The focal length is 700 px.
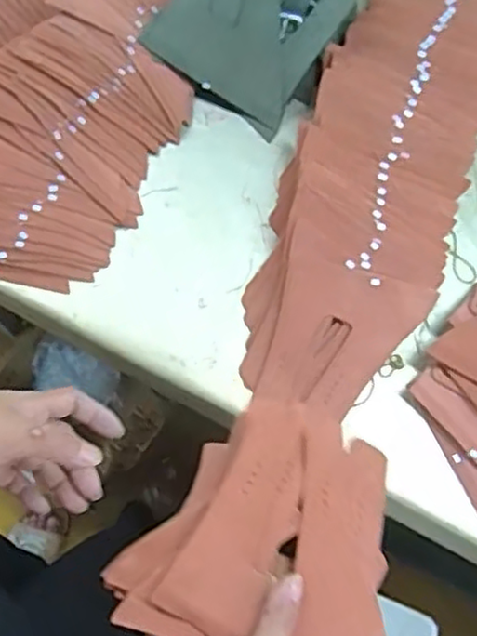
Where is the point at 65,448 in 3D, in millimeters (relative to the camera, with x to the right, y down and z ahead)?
(-102, 76, 405)

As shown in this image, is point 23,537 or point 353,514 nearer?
point 353,514

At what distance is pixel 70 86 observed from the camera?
2.181 ft

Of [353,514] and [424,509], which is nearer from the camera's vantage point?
[353,514]

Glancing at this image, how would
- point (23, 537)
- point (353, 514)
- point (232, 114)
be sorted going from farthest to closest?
point (23, 537), point (232, 114), point (353, 514)

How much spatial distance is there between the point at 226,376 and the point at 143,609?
0.271 metres

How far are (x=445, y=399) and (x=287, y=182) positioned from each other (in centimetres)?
26.4

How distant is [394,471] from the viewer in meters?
0.678

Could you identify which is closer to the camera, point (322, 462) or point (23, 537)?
point (322, 462)

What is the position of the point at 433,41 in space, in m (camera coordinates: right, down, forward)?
(0.201, -0.288, 0.730)

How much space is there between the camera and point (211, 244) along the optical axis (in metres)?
0.714

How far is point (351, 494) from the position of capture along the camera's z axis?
0.489 m

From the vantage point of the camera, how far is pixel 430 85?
2.345 feet

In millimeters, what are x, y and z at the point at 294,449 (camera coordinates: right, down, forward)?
(38, 90, 492)

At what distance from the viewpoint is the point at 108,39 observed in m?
0.685

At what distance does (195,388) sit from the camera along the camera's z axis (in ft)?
2.228

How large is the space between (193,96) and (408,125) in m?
0.224

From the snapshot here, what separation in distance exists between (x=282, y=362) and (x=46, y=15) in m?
0.407

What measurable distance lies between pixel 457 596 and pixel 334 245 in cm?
95.8

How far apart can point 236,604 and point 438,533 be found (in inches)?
11.74

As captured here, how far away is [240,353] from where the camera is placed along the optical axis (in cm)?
69.0

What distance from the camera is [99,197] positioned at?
2.261ft

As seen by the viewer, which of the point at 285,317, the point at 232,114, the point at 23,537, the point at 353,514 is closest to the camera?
the point at 353,514
